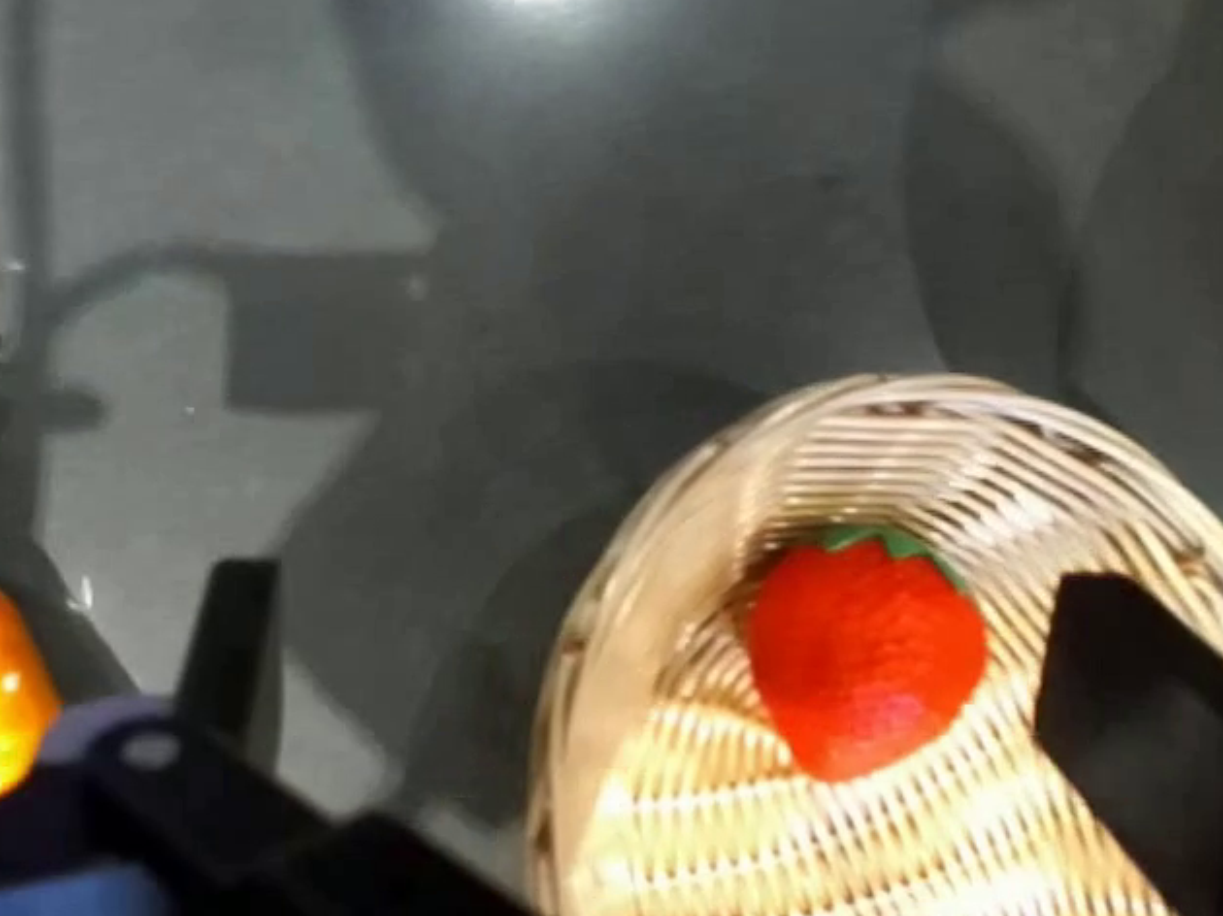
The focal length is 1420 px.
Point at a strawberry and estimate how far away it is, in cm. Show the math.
Pixel: (866, 623)
Endpoints: (804, 548), (921, 745)
Size in pixels = sqrt((921 - 804)^2 + (745 - 548)^2) = 229 px
Physical size: about 4.2 cm
Depth = focal length * physical size / size in pixels = 1420 * 4.2 / 229 = 26.0 cm
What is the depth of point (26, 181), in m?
0.285
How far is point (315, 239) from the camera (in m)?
0.295
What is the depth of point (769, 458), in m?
0.261
